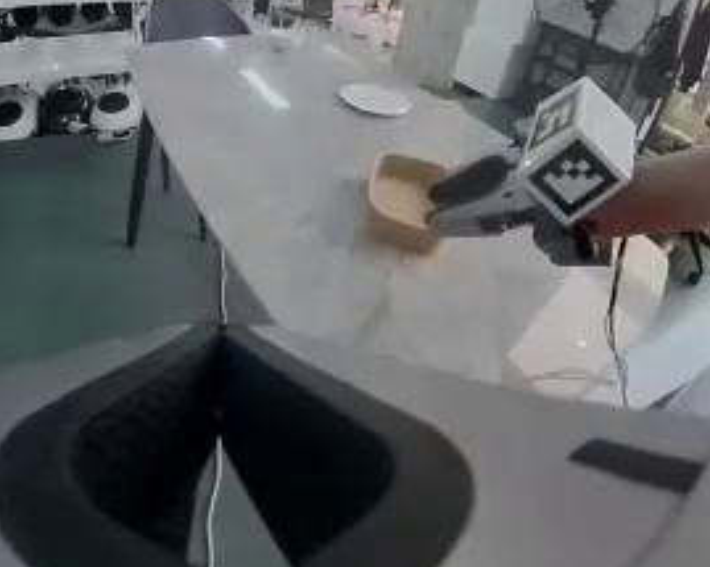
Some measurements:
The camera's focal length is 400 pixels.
Distance of the container at (x=405, y=201) from camera < 100 cm? Return JSON.
Answer:
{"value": true}
depth check: the spot at (x=246, y=130) beyond the spot at (x=19, y=88)? Return JSON.
Answer:
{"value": false}
Tell me if the spot at (x=352, y=98) is nearer to the camera than 60 cm. Return JSON.
Answer:
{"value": false}
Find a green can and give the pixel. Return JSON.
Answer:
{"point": null}
